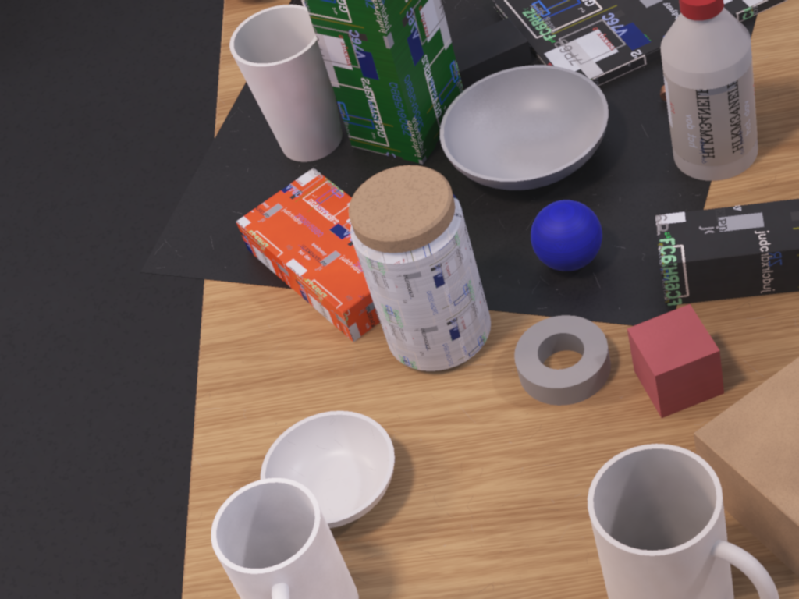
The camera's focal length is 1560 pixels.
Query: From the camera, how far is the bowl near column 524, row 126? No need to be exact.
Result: 1.24 metres
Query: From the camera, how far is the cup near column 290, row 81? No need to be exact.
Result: 1.20 metres
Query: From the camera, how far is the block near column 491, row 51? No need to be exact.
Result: 1.27 metres
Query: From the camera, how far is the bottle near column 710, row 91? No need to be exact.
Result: 1.09 metres
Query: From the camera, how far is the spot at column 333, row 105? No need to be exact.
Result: 1.25 metres
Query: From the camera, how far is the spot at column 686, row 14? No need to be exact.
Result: 1.07 metres
